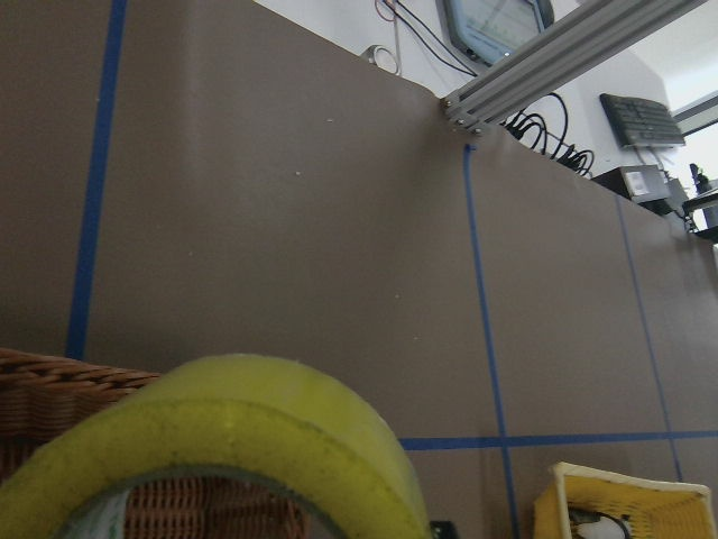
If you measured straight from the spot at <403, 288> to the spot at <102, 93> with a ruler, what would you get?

about 28.8 cm

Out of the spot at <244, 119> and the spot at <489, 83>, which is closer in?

the spot at <244, 119>

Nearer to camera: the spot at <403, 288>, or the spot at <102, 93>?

the spot at <102, 93>

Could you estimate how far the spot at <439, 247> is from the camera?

about 52.9 cm

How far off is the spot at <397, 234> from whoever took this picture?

about 50.0 cm

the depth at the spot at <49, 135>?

about 33.8 cm

